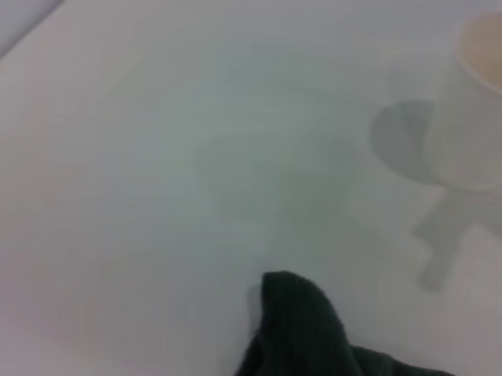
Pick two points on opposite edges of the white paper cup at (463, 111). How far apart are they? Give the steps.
True size ≈ 9.0 cm
Opposite edges: (463, 29), (463, 188)
Apparent size = 188 - 29 = 159 px
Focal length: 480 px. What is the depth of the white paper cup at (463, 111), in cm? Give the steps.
Distance = focal length × true size / apparent size = 480 × 9.0 / 159 = 27.2 cm
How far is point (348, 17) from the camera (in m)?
0.384
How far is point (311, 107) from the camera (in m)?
0.323
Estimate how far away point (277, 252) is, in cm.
25.7
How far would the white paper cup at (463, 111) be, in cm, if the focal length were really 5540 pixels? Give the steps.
Distance = focal length × true size / apparent size = 5540 × 9.0 / 159 = 313.6 cm
